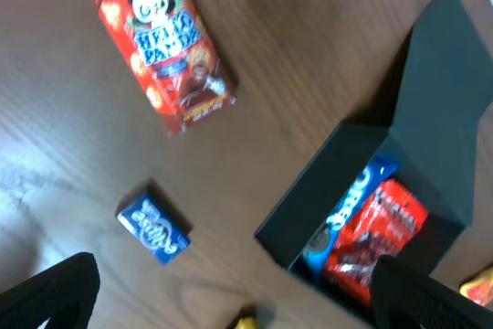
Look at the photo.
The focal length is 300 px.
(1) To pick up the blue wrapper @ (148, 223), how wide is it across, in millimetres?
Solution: 36
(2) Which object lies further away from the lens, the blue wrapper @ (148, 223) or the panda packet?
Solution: blue wrapper
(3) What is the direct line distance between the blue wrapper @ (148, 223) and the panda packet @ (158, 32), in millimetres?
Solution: 180
